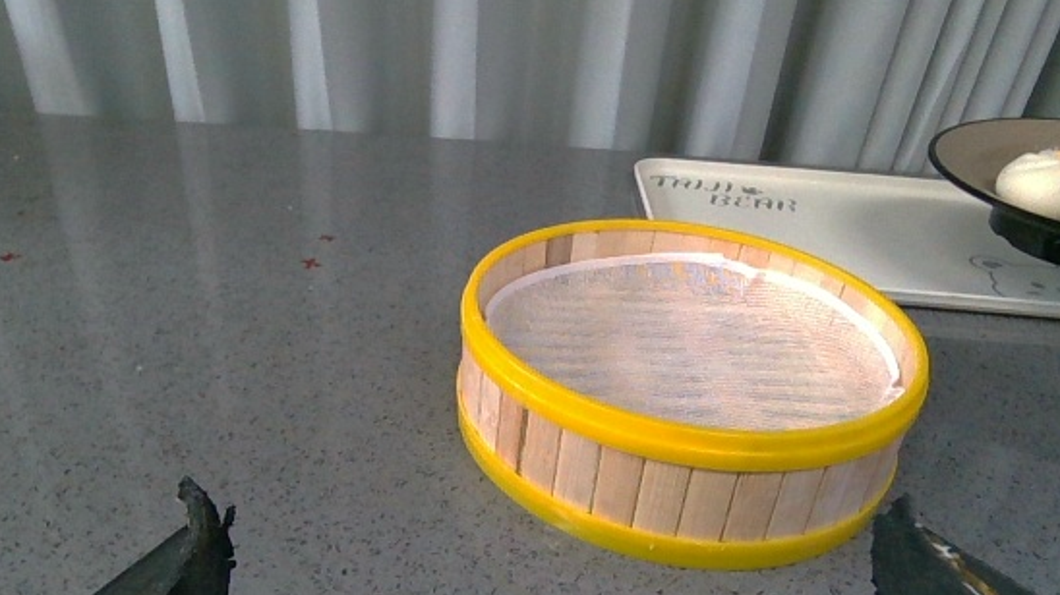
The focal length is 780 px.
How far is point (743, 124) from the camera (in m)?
0.79
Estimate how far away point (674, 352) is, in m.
0.41
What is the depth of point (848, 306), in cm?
41.1
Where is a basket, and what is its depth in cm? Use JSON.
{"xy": [676, 491], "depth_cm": 29.7}
